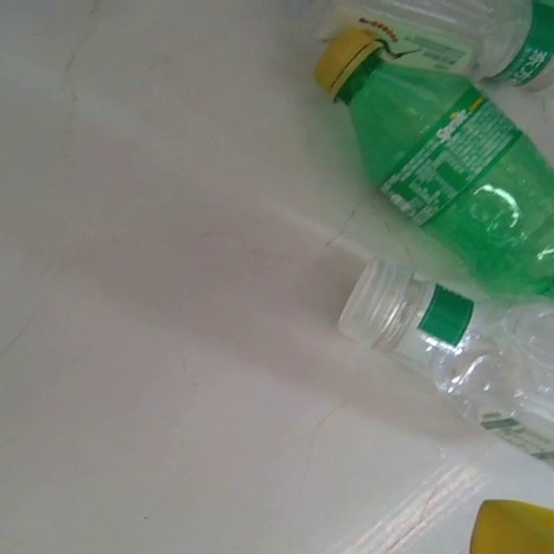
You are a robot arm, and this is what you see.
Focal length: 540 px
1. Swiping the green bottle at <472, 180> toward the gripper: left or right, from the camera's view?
left
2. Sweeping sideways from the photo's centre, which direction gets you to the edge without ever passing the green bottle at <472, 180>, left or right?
left
